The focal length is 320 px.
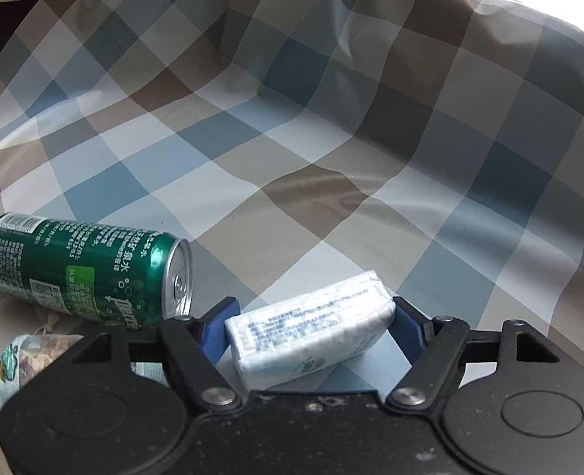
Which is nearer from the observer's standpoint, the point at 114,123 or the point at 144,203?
the point at 144,203

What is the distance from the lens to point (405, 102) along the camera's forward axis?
260 mm

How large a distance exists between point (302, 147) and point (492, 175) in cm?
17.3

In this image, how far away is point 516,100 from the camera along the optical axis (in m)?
0.200

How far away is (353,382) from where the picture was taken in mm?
150

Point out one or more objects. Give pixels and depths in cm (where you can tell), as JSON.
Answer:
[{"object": "green drink can", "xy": [89, 272]}, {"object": "white plastic-wrapped tissue packet", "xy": [307, 329], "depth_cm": 11.7}]

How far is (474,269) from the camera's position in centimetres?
21.6

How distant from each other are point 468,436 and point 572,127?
0.871 ft

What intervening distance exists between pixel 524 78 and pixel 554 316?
0.193 metres

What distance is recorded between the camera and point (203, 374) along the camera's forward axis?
6.6cm

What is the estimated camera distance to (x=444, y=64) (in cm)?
22.6

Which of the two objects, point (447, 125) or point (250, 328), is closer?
point (250, 328)

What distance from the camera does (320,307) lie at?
0.406 ft

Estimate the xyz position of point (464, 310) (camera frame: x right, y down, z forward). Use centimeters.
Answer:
(11.5, 5.1, 19.5)

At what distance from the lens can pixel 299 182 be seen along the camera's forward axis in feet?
0.862

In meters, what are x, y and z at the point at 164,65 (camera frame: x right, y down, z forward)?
(-0.165, -0.211, 0.347)

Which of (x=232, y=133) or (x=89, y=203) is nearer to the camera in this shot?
(x=89, y=203)

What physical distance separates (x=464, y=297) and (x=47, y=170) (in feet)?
1.232
